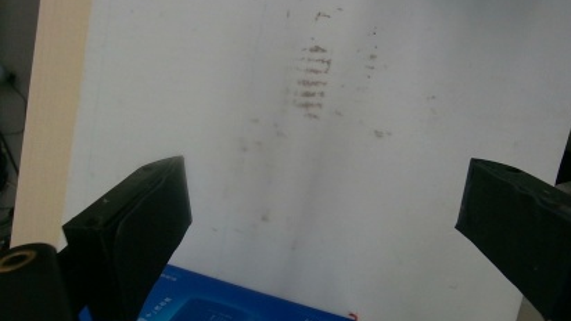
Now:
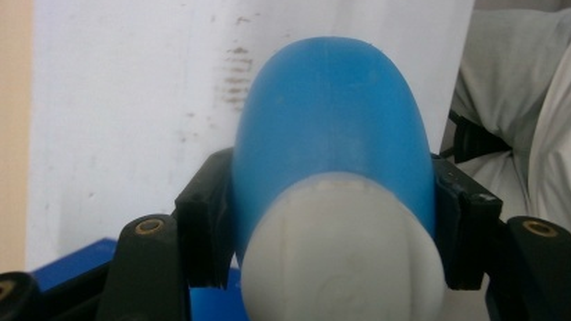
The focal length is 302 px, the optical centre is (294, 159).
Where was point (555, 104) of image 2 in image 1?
out of view
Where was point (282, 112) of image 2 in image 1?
moved
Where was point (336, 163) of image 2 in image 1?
moved
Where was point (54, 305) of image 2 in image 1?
on the gripper
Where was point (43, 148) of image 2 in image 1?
[86, 153]
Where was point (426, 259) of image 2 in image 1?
moved
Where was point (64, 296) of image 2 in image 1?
on the gripper
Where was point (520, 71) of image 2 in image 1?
out of view
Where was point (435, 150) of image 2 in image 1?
[553, 171]
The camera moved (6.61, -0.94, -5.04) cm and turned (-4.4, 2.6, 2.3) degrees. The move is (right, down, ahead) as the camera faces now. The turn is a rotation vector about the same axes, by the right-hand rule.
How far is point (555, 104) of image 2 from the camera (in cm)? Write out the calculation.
Same point in image 1: out of view, so can't triangulate
Estimated depth ≈ 40.2 cm
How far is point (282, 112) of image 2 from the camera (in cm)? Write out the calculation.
Same point in image 1: it moved, so can't triangulate
Estimated depth ≈ 8.2 cm
